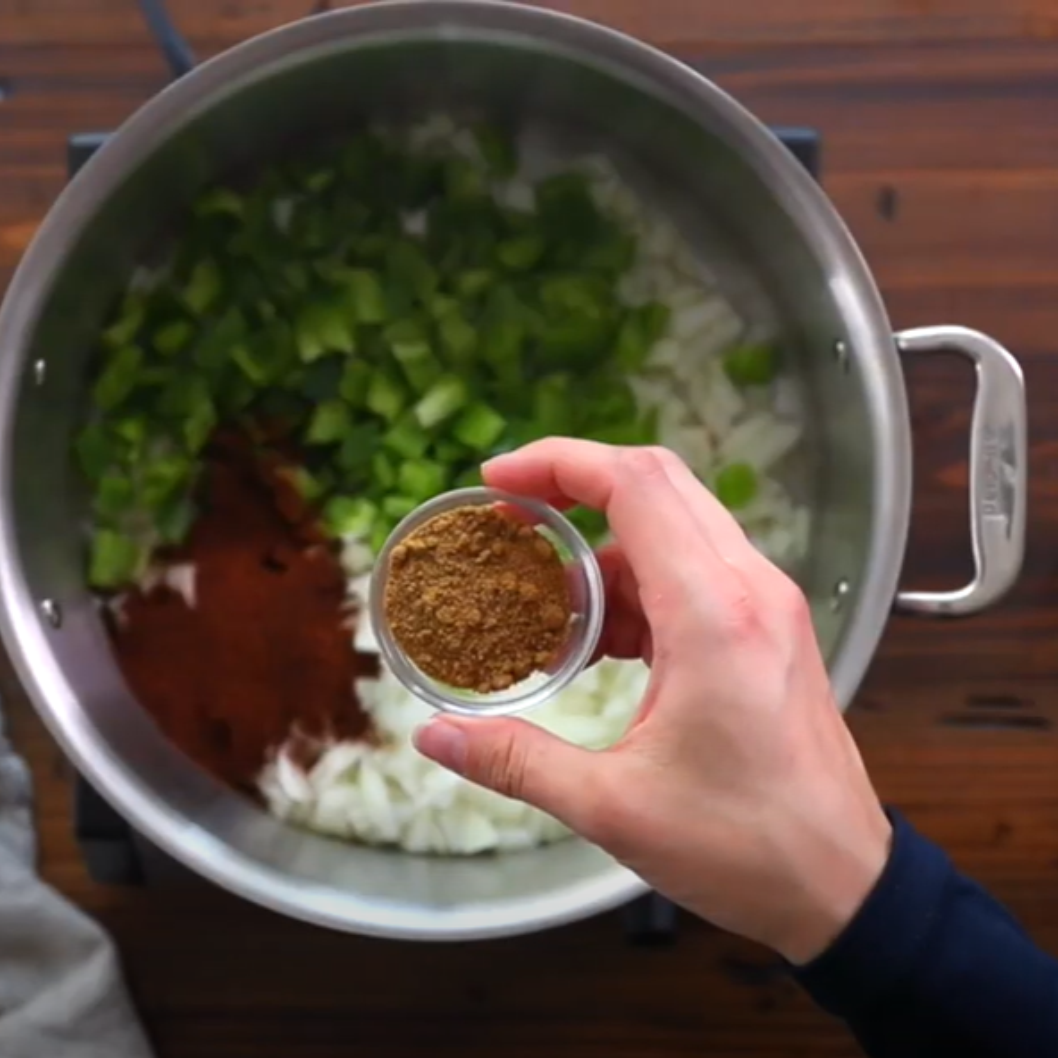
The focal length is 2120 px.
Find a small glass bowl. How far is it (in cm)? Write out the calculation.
Pixel: (579, 610)
Opposite edges: (383, 660), (599, 565)
Size in the image = √((599 - 383)² + (660 - 565)²) = 236 px
Physical size ≈ 6.8 cm
Distance = focal length × physical size / size in the image = 2120 × 6.8 / 236 = 61.1 cm
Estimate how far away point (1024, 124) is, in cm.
73.8
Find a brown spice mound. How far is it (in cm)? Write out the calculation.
Pixel: (249, 628)
Opposite edges: (245, 438), (249, 792)
Size in the image = √((249 - 245)² + (792 - 438)²) = 354 px
Physical size ≈ 11.5 cm
Distance = focal length × physical size / size in the image = 2120 × 11.5 / 354 = 68.9 cm
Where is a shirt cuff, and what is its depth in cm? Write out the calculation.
Pixel: (883, 928)
Opposite edges: (831, 1012), (933, 844)
Size in the image = √((933 - 831)² + (1012 - 844)²) = 197 px
Physical size ≈ 5.1 cm
Distance = focal length × physical size / size in the image = 2120 × 5.1 / 197 = 54.9 cm
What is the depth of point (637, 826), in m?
0.54
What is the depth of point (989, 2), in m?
0.74
